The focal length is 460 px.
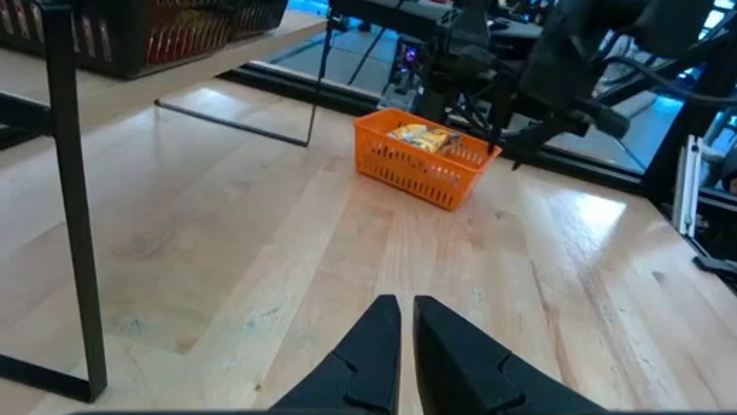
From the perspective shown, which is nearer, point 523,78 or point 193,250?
point 193,250

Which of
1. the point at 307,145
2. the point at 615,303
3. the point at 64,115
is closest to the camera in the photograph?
the point at 64,115

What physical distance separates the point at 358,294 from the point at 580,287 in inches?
8.96

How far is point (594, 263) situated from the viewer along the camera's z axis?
0.487 metres

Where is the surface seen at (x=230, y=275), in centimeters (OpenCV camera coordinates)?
(-10.3, 5.1, 34.0)

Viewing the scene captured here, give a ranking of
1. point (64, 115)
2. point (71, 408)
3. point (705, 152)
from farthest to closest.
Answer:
point (705, 152), point (71, 408), point (64, 115)

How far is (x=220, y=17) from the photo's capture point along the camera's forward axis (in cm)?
26.2

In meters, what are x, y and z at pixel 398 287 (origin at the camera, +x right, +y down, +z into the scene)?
(0.024, 0.066, 0.374)

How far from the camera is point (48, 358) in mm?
244

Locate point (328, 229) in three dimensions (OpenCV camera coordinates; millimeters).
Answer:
(-37, 21, 427)

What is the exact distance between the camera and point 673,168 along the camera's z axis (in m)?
0.693

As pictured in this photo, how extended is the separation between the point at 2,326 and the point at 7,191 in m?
0.159

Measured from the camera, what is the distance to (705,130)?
2.196 feet

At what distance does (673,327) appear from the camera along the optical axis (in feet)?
1.358

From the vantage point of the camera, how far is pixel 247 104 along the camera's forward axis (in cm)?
68.0

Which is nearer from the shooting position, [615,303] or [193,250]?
[193,250]

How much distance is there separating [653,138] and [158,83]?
772mm

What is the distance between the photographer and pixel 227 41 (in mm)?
289

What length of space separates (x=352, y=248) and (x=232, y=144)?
9.03 inches

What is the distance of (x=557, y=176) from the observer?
0.716 meters

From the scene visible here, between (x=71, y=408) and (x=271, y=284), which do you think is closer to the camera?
(x=71, y=408)

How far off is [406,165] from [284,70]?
393mm

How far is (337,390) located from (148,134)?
1.731ft
